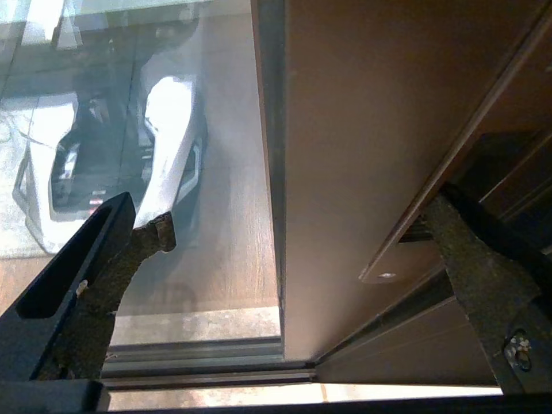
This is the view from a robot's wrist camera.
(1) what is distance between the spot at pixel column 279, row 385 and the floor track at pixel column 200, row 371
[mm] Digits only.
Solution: 231
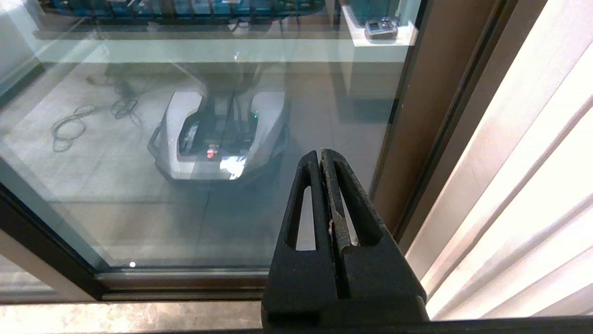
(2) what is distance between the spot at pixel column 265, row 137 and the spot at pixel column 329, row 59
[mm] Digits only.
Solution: 231
